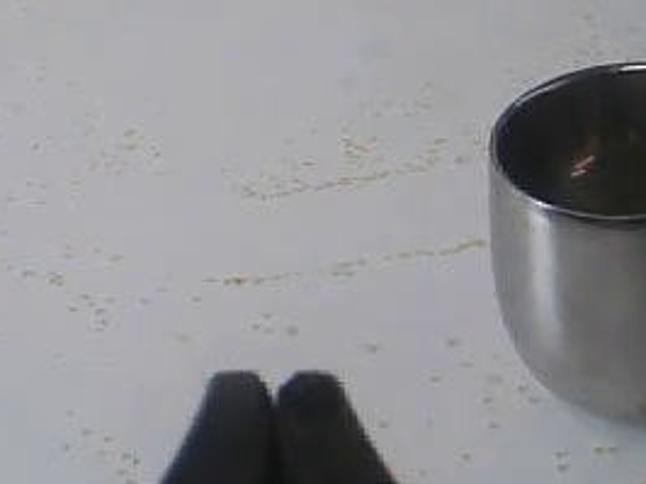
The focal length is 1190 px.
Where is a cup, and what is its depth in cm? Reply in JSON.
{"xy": [642, 234], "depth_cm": 27.2}
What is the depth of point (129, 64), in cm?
53.9
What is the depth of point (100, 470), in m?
0.34
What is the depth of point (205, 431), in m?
0.10
